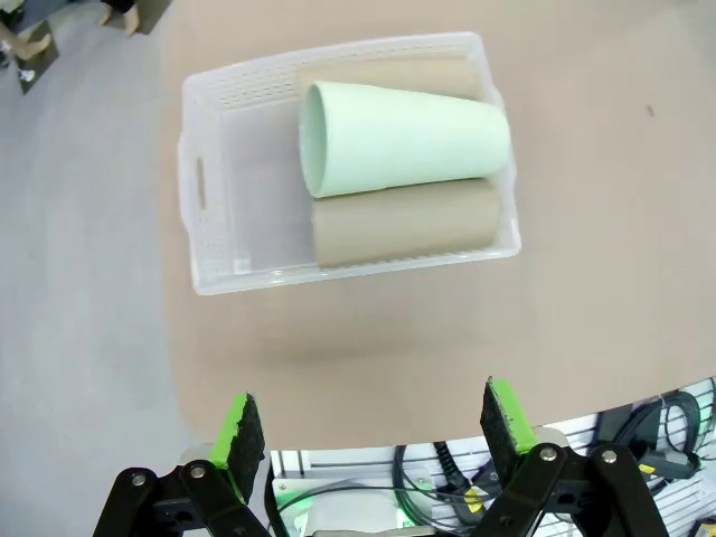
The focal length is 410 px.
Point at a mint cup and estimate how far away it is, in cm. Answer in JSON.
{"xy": [369, 139], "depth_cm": 28.3}
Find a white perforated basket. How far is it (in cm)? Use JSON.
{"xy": [244, 198], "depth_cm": 41.4}
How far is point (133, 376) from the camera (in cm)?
122.0
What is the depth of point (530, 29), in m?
0.389
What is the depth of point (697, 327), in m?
0.386
